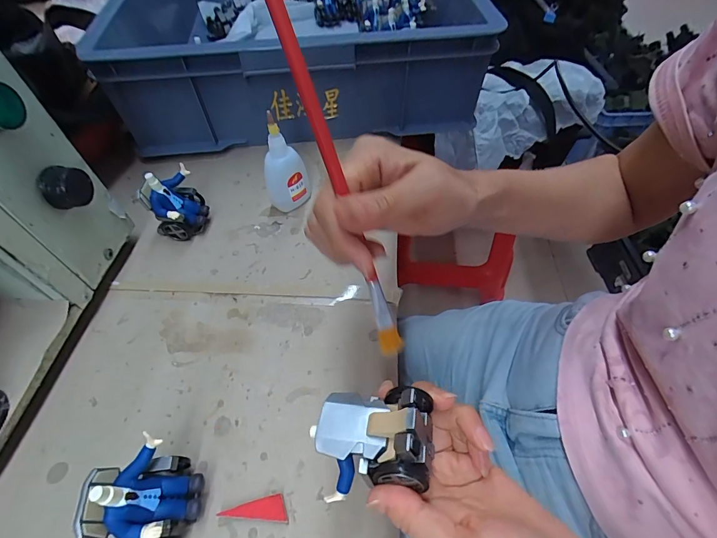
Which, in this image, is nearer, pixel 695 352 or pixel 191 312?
pixel 695 352

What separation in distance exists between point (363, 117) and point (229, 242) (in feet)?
0.692

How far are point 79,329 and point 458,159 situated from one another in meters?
0.599

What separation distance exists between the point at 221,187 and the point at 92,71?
159 mm

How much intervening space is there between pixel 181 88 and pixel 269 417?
339mm

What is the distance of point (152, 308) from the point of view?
331 mm

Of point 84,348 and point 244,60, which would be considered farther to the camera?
point 244,60

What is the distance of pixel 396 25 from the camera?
1.757 ft

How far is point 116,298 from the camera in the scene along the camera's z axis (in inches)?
13.41

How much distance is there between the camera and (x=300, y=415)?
27.4 centimetres

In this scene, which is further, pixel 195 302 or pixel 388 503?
pixel 195 302

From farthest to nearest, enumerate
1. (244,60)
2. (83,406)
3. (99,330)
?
(244,60)
(99,330)
(83,406)

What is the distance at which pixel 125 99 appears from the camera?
40.2cm

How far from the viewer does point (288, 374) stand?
0.292 m

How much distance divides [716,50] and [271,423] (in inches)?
14.79

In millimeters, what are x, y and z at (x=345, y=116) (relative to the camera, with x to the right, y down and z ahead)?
(-15, -178, 443)

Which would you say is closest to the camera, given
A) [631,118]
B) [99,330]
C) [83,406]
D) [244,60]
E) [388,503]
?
[388,503]

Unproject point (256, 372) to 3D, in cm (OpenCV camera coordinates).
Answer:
(-7.9, 8.1, 29.4)

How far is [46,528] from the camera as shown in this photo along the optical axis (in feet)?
0.785

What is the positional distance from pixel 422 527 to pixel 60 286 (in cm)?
30.6

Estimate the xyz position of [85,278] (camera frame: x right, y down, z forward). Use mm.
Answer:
(-229, 8, 316)

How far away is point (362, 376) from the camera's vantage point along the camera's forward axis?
0.292m

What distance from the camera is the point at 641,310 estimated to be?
0.828 ft
